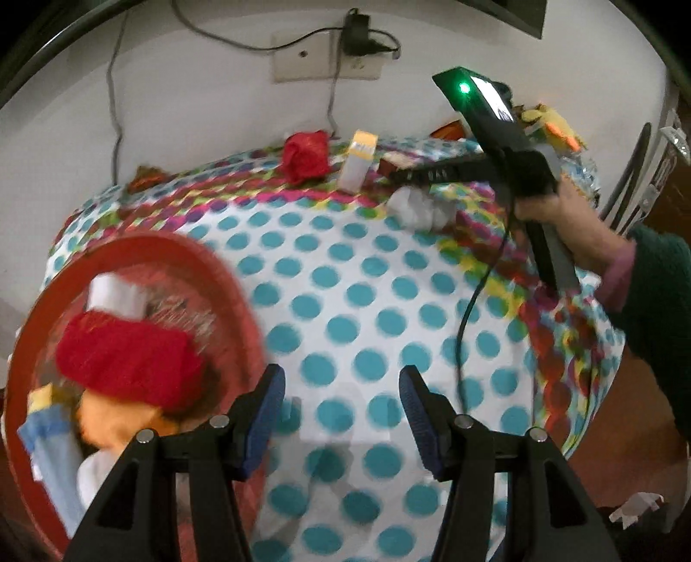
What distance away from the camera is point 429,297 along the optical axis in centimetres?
21.6

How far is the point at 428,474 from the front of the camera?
0.446ft

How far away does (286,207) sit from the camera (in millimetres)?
276

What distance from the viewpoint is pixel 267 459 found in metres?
0.139

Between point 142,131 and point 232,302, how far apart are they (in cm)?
35.4

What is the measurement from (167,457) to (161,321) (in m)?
0.164

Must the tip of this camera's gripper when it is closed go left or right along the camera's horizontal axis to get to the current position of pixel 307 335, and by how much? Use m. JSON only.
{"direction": "left", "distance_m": 0.024}

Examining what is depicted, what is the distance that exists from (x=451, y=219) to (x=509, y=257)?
80mm

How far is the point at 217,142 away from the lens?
1.078 ft

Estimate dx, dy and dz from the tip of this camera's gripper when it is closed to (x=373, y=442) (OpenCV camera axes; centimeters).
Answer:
(2.1, 5.6, 1.8)

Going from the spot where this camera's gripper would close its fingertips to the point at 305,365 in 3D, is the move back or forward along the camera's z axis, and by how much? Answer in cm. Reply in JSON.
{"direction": "forward", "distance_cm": 4.7}

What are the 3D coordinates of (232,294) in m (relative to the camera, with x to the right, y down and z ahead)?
(-0.070, -0.003, 0.162)

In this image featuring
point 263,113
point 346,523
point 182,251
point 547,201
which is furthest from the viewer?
point 263,113

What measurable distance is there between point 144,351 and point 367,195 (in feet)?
0.901

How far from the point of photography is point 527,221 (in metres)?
0.175

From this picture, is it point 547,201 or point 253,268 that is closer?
point 547,201

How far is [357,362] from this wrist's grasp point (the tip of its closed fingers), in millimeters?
53

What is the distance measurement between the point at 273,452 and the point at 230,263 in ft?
0.542

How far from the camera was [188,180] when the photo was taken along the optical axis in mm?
315

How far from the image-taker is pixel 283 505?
0.122 meters

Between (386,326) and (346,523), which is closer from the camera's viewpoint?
(346,523)

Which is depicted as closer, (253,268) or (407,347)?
(407,347)

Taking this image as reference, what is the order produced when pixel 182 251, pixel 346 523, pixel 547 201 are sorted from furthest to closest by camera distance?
pixel 182 251 → pixel 547 201 → pixel 346 523

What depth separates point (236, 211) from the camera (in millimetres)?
271

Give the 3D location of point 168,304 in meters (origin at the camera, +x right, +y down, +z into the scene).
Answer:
(-0.151, 0.005, 0.197)

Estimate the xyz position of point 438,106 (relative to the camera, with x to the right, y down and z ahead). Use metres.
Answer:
(0.187, -0.368, 0.385)

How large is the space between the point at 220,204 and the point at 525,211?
0.310 metres
